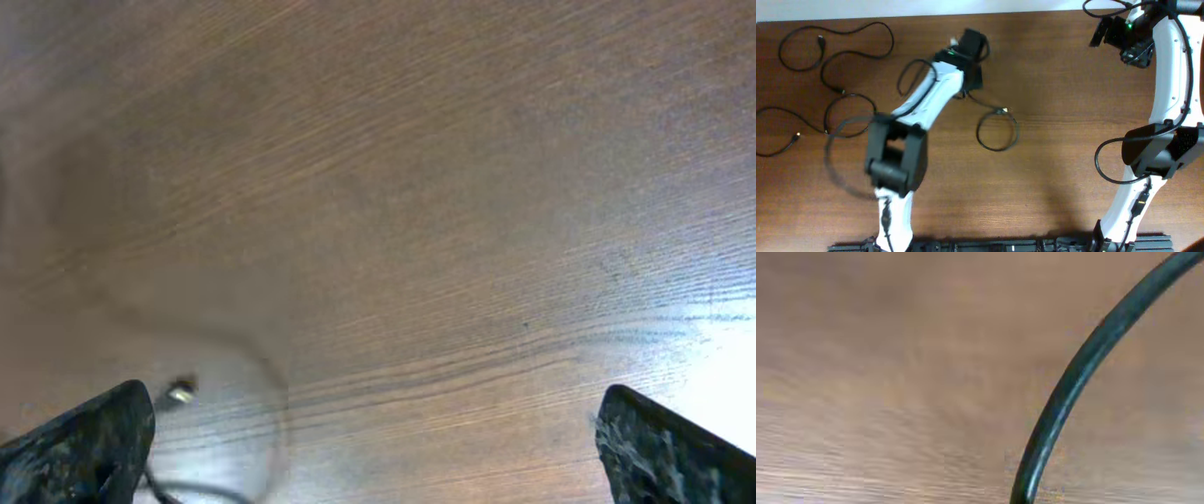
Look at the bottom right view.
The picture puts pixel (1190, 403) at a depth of 0.159 m.
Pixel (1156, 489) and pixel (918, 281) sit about 0.130 m from each other.
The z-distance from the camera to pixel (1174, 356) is 0.159 m.
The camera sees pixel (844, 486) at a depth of 0.175 m.
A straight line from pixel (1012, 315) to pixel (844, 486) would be 0.099 m long.
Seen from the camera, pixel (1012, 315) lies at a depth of 0.166 m.
